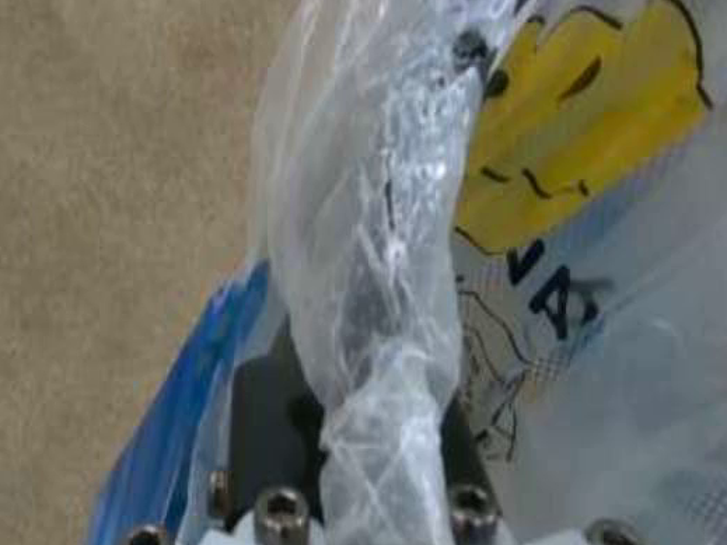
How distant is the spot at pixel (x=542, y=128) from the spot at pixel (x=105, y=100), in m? 0.372 m
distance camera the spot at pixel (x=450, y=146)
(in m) 0.113 m
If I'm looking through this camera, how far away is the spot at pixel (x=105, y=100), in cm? 47.3 cm
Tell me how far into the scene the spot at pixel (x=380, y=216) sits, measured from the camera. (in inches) 4.3 in
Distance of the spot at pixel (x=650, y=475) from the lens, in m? 0.238 m
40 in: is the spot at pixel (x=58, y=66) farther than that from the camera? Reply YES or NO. NO
